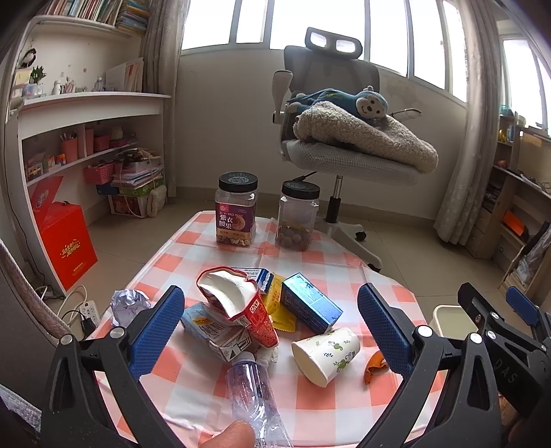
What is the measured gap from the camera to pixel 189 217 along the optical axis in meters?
1.225

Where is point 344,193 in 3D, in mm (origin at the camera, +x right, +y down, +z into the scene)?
(503, -237, 1378)

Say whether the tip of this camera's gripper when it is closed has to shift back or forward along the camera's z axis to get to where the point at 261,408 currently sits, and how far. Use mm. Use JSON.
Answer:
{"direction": "forward", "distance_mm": 47}

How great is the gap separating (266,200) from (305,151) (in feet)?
2.913

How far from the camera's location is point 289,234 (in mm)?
538

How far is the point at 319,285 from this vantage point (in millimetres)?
433

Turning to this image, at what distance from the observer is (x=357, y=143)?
0.558 m

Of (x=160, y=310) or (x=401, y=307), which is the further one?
(x=401, y=307)

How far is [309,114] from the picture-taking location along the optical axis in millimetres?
542

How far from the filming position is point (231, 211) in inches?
19.37

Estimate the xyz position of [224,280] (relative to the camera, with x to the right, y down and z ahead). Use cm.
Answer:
(-6.2, 7.0, 27.5)

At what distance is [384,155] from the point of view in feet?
1.873

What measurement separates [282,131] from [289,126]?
5.1 cm

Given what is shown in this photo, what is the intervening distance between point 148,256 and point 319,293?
0.838 meters

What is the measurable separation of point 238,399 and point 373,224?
1418 millimetres

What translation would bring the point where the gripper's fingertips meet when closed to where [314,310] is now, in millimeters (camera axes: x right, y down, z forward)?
(66, 90, 169)

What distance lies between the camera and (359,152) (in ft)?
1.899

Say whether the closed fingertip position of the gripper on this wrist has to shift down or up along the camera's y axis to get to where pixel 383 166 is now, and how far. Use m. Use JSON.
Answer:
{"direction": "up", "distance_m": 0.221}

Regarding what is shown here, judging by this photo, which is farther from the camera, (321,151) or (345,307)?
(321,151)

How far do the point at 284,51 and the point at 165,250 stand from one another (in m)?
1.000

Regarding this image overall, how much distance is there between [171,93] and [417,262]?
1.801 metres

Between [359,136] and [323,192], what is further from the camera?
[323,192]

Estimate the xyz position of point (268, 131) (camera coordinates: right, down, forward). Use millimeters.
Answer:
(-19, -603, 1235)

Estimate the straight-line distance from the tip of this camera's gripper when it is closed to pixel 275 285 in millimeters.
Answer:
287

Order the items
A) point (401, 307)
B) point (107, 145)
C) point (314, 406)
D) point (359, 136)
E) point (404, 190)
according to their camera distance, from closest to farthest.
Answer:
point (314, 406), point (401, 307), point (359, 136), point (107, 145), point (404, 190)

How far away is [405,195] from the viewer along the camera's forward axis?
1.314 meters

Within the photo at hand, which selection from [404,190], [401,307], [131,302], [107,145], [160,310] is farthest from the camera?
[404,190]
